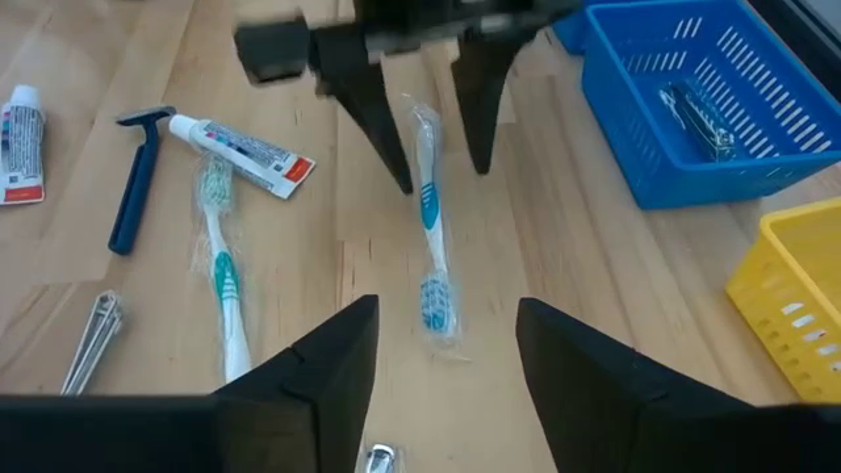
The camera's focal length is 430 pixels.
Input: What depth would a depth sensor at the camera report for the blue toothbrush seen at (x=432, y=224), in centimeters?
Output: I'd estimate 26.0 cm.
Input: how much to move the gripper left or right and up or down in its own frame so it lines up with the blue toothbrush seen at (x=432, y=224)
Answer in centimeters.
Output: Shift 0.1 cm to the left and 2.7 cm down.
